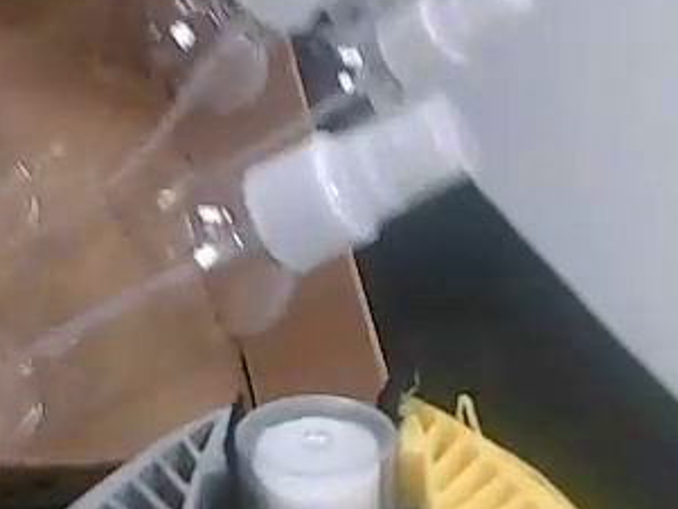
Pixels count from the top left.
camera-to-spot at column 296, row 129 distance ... 13.2in
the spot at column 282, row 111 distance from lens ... 13.5in
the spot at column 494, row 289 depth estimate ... 22.5in
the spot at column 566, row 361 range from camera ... 24.1in
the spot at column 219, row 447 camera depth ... 4.8in
